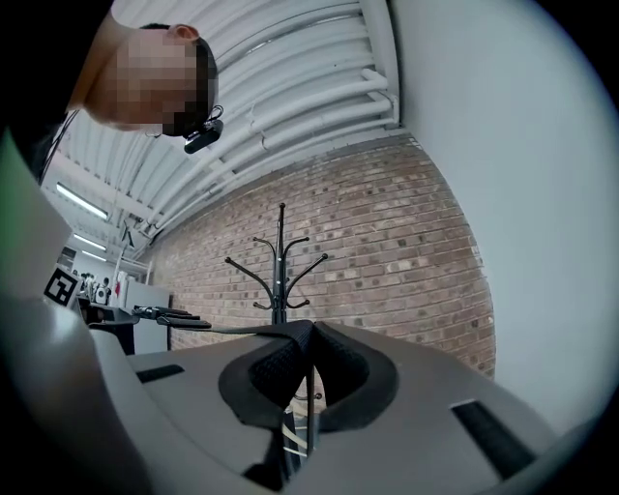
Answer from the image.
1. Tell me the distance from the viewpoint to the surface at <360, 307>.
About 64.9 centimeters.
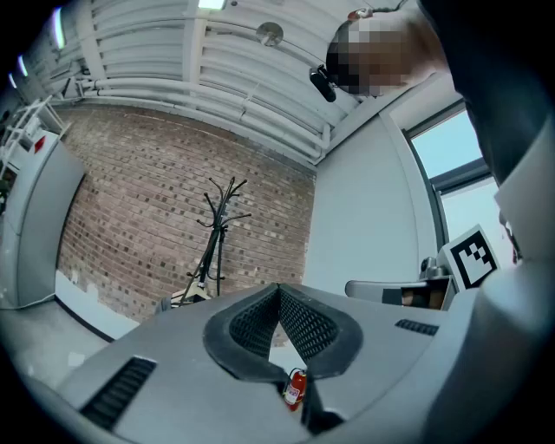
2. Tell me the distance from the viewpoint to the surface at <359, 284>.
About 14.2 centimeters.
